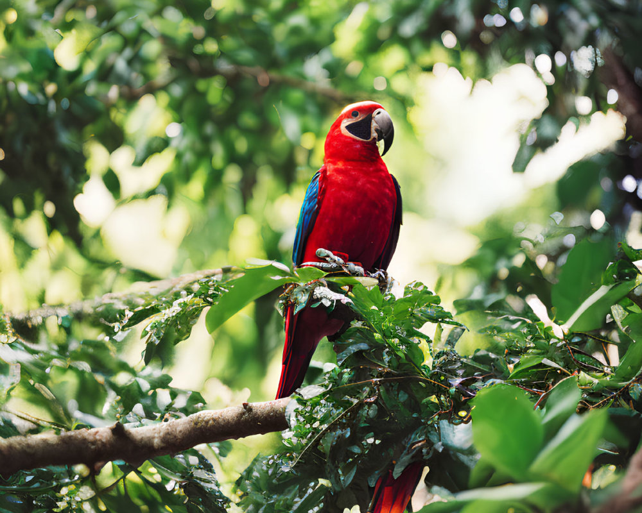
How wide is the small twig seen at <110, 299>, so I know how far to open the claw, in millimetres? 27
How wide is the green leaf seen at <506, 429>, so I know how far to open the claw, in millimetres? 90
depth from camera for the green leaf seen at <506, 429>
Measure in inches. 34.5
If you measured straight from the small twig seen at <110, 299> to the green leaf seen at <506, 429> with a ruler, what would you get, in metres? 1.173
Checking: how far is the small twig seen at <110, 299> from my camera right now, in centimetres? 173.8
